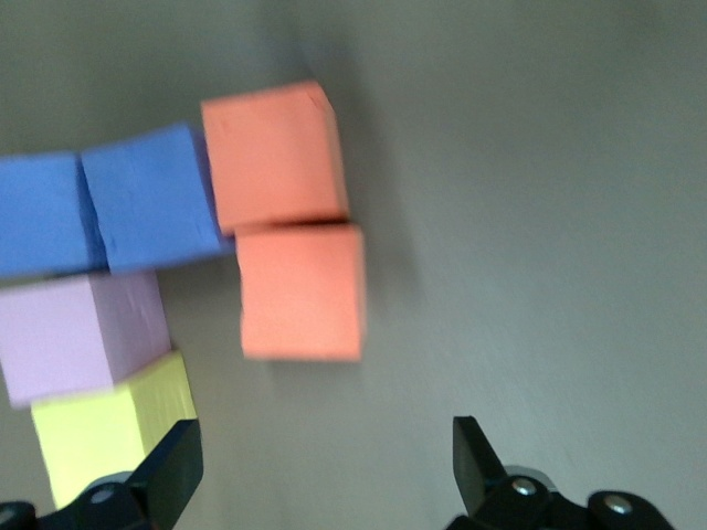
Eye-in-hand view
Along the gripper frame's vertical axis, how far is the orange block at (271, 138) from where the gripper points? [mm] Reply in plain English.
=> The gripper's vertical error to the orange block at (271, 138), expressed in its own frame, is 115 millimetres up.
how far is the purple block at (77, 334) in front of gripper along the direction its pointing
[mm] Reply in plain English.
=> The axial distance from the jaws to the purple block at (77, 334) is 58 millimetres.
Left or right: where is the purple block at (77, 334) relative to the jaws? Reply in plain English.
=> The purple block at (77, 334) is positioned to the gripper's left.
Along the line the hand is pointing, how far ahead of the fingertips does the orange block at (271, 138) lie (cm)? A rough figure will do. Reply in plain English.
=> Projected onto the approach axis, the distance from the fingertips to the orange block at (271, 138) comes to 5 centimetres.
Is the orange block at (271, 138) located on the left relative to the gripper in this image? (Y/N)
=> Y.
